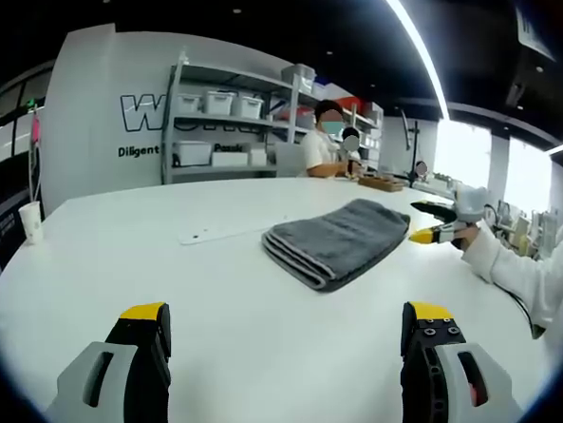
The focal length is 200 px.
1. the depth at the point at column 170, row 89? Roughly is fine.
1.8 metres
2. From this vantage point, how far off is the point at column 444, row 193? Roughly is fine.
2.2 metres
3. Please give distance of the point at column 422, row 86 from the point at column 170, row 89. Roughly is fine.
5.0 metres
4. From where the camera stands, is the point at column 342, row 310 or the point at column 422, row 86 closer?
the point at column 342, row 310
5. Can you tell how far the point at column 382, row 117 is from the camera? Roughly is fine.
4.7 metres
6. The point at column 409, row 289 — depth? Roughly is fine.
0.2 metres
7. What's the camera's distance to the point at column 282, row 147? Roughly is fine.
1.7 metres
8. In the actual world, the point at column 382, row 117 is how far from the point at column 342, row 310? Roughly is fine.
6.0 metres
